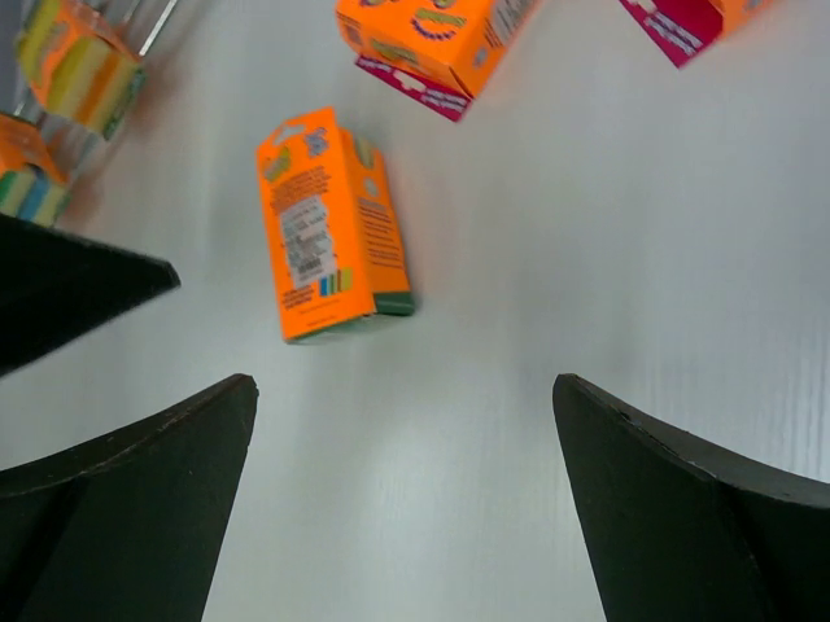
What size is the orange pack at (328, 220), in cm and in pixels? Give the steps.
True size: about 13.3 cm
Endpoints: (308, 114), (350, 328)
Apparent size = sqrt((350 - 308)^2 + (328 - 114)^2) = 218 px
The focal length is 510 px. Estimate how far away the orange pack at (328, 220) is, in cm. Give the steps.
Depth = focal length * true size / apparent size = 510 * 13.3 / 218 = 31.1 cm
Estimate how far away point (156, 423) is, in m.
0.10
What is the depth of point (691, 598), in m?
0.07
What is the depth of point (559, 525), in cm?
27.3
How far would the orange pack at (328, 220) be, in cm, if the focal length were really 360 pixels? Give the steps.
Depth = focal length * true size / apparent size = 360 * 13.3 / 218 = 22.0 cm
